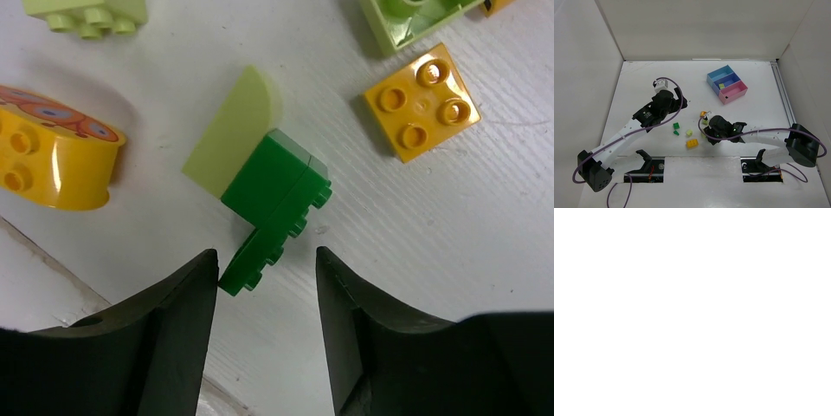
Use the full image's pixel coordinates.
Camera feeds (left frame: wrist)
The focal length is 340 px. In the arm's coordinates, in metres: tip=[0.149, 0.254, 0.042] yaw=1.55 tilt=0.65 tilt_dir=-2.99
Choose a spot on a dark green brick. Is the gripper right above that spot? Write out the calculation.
Dark green brick: at (275, 204)
Where the gripper would land: (266, 254)
Offset right in the image ≈ 0.005 m
Offset up in the image ≈ 0.025 m
Image right, in the arm's axes = (cos(yaw), sin(yaw)) = (cos(1.55), sin(1.55)) = (0.021, 1.000)
Image up, in the arm's axes = (-sin(yaw), cos(yaw)) = (-1.000, 0.021)
Move = offset right × image right + offset up × image up = 0.005 × (0.021, 1.000) + 0.025 × (-1.000, 0.021) = (-0.025, 0.006) m
Target = tip + move = (0.149, 0.254) + (-0.025, 0.006) = (0.124, 0.260) m
Distance to move = √((-0.025)² + 0.006²) = 0.026 m
Lined up (within 0.02 m)? 0.026 ≥ 0.02, so no
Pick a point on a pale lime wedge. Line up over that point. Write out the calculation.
Pale lime wedge: at (232, 131)
Where the gripper would land: (266, 254)
Offset right in the image ≈ -0.012 m
Offset up in the image ≈ 0.052 m
Image right, in the arm's axes = (cos(yaw), sin(yaw)) = (cos(1.55), sin(1.55)) = (0.021, 1.000)
Image up, in the arm's axes = (-sin(yaw), cos(yaw)) = (-1.000, 0.021)
Move = offset right × image right + offset up × image up = -0.012 × (0.021, 1.000) + 0.052 × (-1.000, 0.021) = (-0.052, -0.011) m
Target = tip + move = (0.149, 0.254) + (-0.052, -0.011) = (0.097, 0.243) m
Distance to move = √((-0.052)² + (-0.011)²) = 0.053 m
Lined up before the move (within 0.02 m)? 0.053 ≥ 0.02, so no
